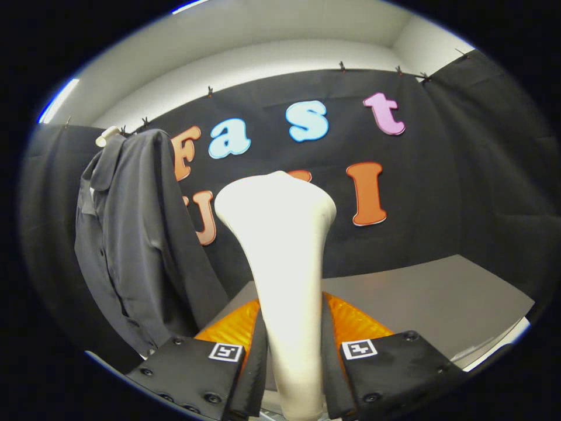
From this vantage point, how far off is the surface at (352,238)? [inches]
34.8 inches

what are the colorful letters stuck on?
the black cloth backdrop

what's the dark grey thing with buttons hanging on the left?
it's a dark grey button-up shirt.

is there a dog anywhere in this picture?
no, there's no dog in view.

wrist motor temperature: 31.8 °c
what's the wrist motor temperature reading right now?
31.8 °c

Which one's nearer, the surface at (453,221) or the dark grey shirt at pixel (134,240)?
the dark grey shirt at pixel (134,240)

